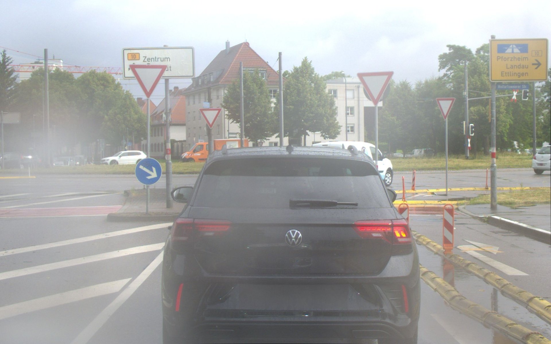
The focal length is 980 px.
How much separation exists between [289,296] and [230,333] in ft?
1.46

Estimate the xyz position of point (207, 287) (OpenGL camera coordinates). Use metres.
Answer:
(-0.42, -0.76, -6.30)

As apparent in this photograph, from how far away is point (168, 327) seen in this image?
6268 mm

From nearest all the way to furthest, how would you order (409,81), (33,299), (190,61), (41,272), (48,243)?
(33,299) < (41,272) < (48,243) < (409,81) < (190,61)

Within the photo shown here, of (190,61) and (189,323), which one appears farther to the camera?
(190,61)

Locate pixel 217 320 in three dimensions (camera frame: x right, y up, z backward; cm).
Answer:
(-36, -95, -620)

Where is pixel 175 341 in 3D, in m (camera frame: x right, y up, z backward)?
(-0.62, -1.09, -6.22)

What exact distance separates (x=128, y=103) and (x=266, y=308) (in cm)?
1966

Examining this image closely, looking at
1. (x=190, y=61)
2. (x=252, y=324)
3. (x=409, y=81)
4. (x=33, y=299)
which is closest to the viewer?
(x=252, y=324)

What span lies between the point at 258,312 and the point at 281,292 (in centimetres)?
21

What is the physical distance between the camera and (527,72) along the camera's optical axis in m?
25.4

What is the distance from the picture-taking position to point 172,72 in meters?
21.2

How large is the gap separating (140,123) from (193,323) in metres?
15.3

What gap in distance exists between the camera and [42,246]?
16204 mm

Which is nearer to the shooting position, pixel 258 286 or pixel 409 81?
pixel 258 286

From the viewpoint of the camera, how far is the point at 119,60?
2524cm

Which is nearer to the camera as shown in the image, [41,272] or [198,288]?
[198,288]

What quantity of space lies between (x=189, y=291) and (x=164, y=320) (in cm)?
24

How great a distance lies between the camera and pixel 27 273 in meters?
12.5

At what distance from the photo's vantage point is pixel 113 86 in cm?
2510

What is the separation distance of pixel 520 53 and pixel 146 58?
31.6 feet

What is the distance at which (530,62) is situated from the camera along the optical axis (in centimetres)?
2532

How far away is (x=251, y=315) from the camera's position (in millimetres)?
6190
